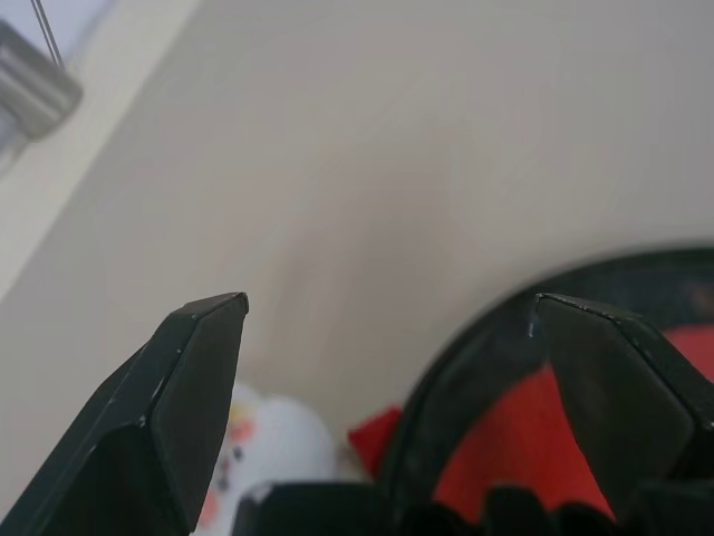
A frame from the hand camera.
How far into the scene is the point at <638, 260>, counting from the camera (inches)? 5.5 inches
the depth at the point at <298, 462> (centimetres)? 16.5 centimetres
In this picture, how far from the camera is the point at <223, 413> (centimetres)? 8.5 centimetres
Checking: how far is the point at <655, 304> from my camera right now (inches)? 5.1 inches
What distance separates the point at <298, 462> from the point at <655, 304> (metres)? 0.133 metres
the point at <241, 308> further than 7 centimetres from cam Yes
